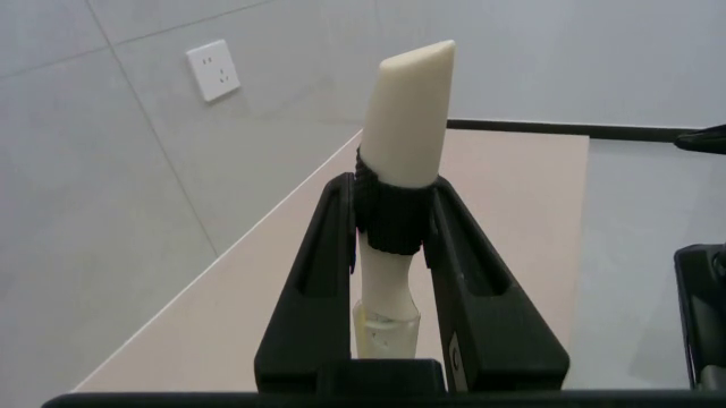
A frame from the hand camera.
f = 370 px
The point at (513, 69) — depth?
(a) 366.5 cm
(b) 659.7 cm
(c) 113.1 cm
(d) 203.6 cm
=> d
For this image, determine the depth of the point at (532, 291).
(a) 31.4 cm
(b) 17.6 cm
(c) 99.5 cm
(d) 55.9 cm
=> d
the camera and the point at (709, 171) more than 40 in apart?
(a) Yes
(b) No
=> a
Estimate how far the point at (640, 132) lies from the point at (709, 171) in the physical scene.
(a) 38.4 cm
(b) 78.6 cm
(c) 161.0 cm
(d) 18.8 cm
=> a
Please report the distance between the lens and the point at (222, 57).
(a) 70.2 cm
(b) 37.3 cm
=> a
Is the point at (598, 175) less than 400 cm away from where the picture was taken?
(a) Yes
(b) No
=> a
